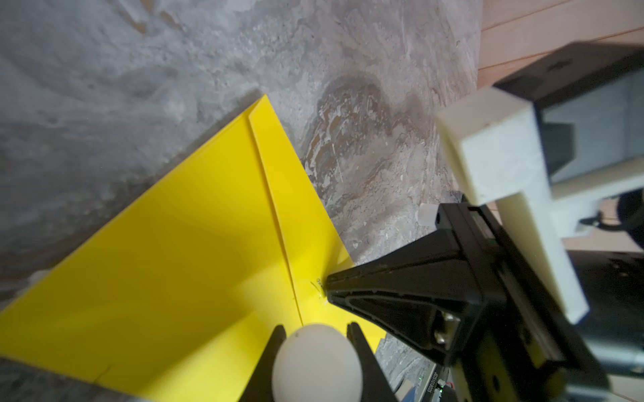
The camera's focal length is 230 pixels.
Q: Estimate depth: the spot at (x=385, y=171). (Unit: m)
A: 0.202
Q: Measure the straight-line distance from the envelope at (x=174, y=260) to the spot at (x=280, y=340). (Unit: m)
A: 0.048
Q: whats closer to the camera the white glue stick at (x=315, y=362) or the spot at (x=261, y=122)
A: white glue stick at (x=315, y=362)
Q: Quick one: depth of the envelope at (x=174, y=260), in m?
A: 0.084
Q: The spot at (x=183, y=313) and the spot at (x=335, y=336): which is further from the camera?
A: spot at (x=183, y=313)
Q: How much deeper does the spot at (x=280, y=340) sit in the image than the spot at (x=55, y=196), in m?
A: 0.021
Q: Estimate the camera's range to the spot at (x=162, y=277). (Unit: m)
A: 0.081
